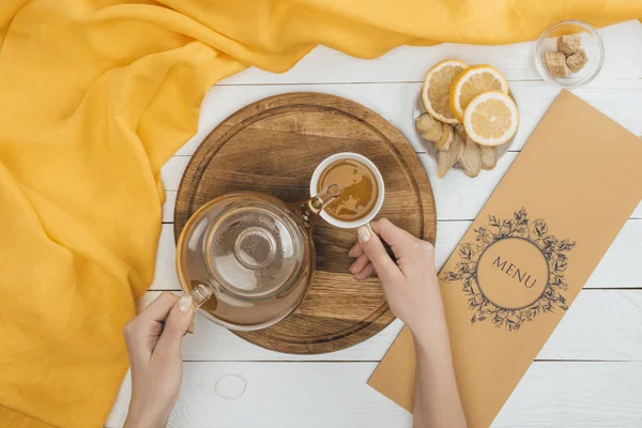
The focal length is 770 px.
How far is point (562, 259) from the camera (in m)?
0.92
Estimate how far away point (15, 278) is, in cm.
87.0
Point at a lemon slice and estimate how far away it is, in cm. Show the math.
Location: (441, 90)
Edge pixels: (437, 119), (445, 60)
Size in the image = sqrt((445 - 437)^2 + (119 - 60)^2) = 60 px
Physical size ≈ 6.9 cm
Depth = focal length * physical size / size in the image = 770 * 6.9 / 60 = 88.5 cm
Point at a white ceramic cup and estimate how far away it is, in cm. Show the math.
Location: (376, 178)
Edge pixels: (333, 154), (366, 224)
Size in the image = sqrt((366 - 333)^2 + (224 - 154)^2) = 77 px
Physical size ≈ 8.6 cm
Depth = focal length * physical size / size in the image = 770 * 8.6 / 77 = 86.0 cm
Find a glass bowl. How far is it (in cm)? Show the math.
Location: (586, 45)
Edge pixels: (535, 47), (604, 58)
Size in the image = sqrt((604 - 535)^2 + (58 - 47)^2) = 70 px
Physical size ≈ 8.2 cm
Depth = focal length * physical size / size in the image = 770 * 8.2 / 70 = 90.2 cm
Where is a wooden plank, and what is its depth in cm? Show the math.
Location: (290, 181)
Edge pixels: (286, 95), (335, 348)
Size in the image = sqrt((335 - 286)^2 + (348 - 95)^2) = 258 px
Physical size ≈ 29.8 cm
Depth = focal length * physical size / size in the image = 770 * 29.8 / 258 = 88.9 cm
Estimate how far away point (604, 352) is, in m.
0.93
